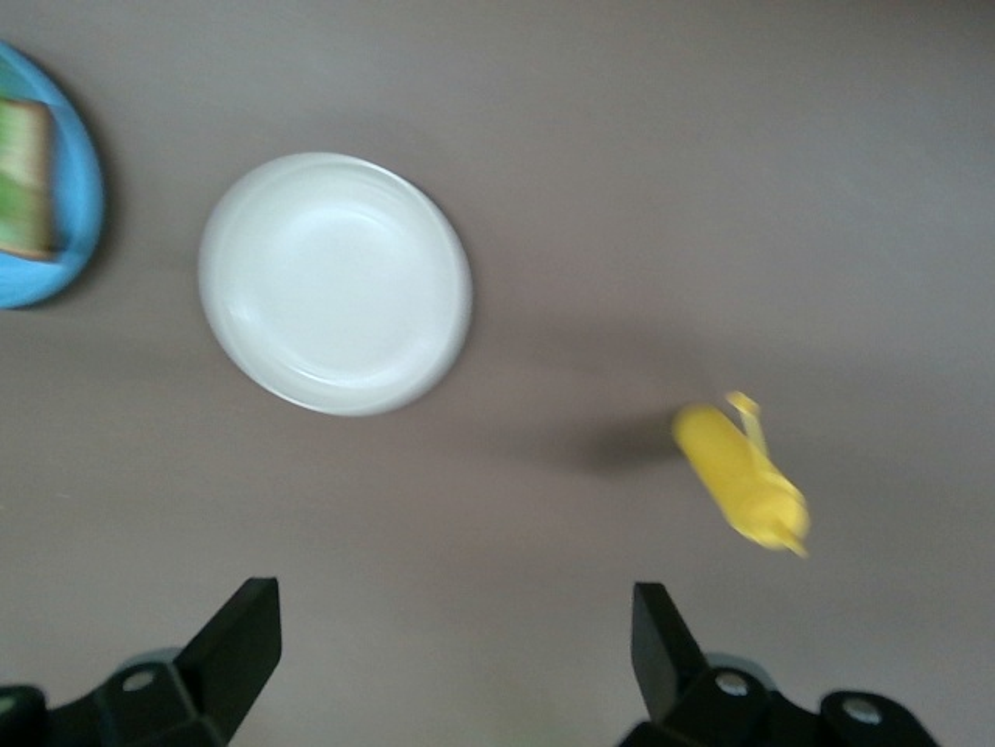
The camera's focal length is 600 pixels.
(1) Forward gap along the gripper's axis between gripper tips and the yellow squeeze bottle at pixel column 743, row 476? Answer in a sentence.
Solution: Moving straight along its axis, the tool tip reaches the level of the yellow squeeze bottle at pixel column 743, row 476 after 237 mm.
(2) For alignment with the yellow squeeze bottle at pixel column 743, row 476, what lateral step should the arm take? Answer in a sentence.
Solution: In the left-right direction, the yellow squeeze bottle at pixel column 743, row 476 is displaced from the claw by 177 mm right.
